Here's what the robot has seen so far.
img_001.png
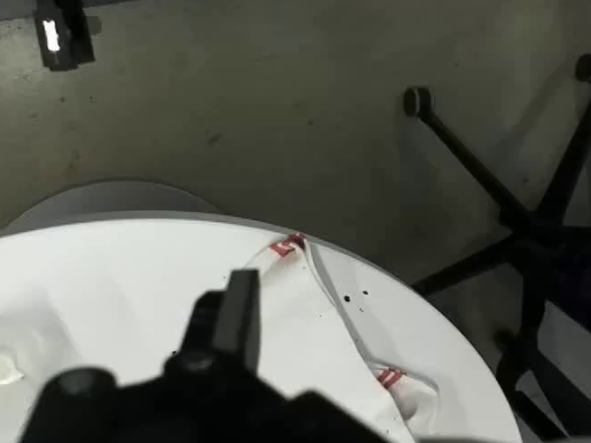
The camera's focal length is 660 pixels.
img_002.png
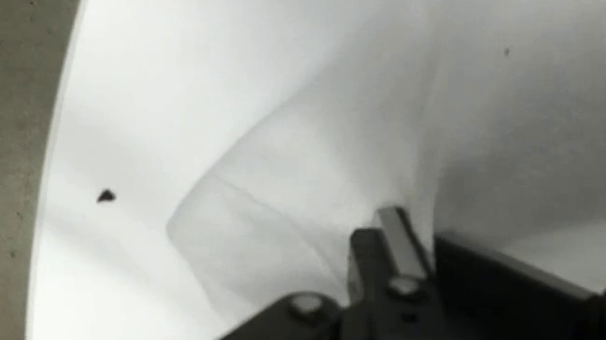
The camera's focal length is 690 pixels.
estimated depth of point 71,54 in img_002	19.3 cm.
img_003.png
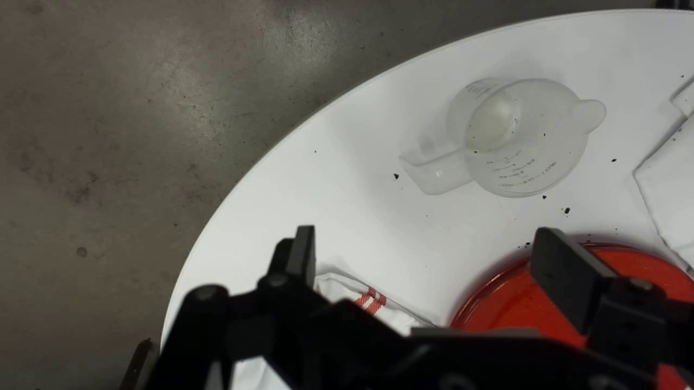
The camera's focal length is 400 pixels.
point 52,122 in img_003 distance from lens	108.7 cm.
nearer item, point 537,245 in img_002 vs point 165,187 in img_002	Point 537,245 in img_002.
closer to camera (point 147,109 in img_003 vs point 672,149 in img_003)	Point 672,149 in img_003.
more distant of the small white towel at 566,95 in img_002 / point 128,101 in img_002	Point 128,101 in img_002.
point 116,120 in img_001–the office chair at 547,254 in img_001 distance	79.0 cm.
